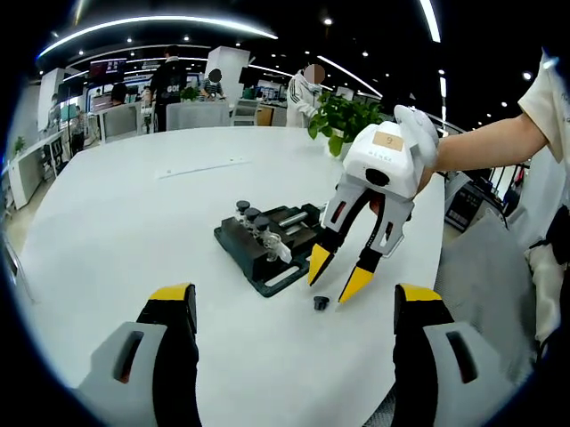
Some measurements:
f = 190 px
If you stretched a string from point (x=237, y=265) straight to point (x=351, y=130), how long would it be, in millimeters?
706 millimeters

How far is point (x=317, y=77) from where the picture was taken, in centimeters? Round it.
152 centimeters

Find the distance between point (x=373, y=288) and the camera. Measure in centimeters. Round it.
24 centimeters

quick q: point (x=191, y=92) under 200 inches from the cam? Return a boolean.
true

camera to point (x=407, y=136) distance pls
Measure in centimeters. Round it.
13 centimeters

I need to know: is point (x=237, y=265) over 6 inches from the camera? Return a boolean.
true

